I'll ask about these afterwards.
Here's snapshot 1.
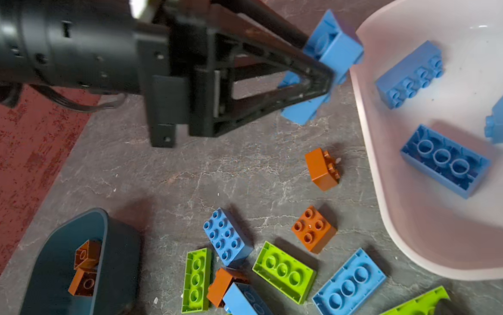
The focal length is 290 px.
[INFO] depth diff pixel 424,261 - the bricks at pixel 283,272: -11.8 cm
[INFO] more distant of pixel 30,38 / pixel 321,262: pixel 321,262
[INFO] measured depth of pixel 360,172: 29.7 cm
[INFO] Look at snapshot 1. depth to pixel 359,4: 39.2 cm
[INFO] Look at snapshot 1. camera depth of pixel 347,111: 33.6 cm
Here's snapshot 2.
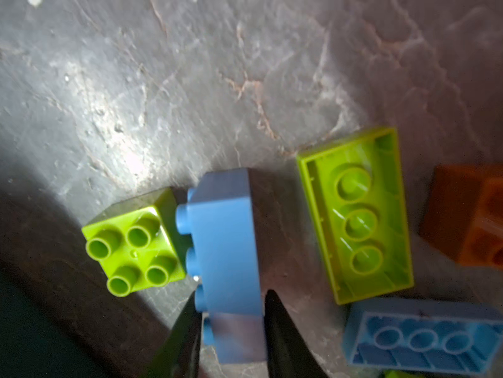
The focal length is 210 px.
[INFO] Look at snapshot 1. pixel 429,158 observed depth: 24.5 cm
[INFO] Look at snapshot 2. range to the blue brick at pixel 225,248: 6.6 cm
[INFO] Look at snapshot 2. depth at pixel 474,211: 8.1 cm
